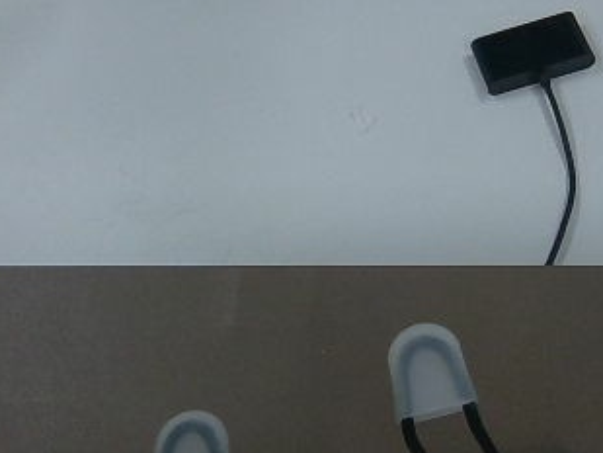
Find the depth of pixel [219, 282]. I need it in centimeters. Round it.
45 centimeters
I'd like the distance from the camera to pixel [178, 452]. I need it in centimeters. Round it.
23 centimeters
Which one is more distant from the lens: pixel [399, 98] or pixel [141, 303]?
pixel [399, 98]
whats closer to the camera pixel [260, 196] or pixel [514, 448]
pixel [514, 448]
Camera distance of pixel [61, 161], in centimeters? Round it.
67 centimeters
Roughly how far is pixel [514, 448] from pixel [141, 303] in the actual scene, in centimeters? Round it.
20 centimeters
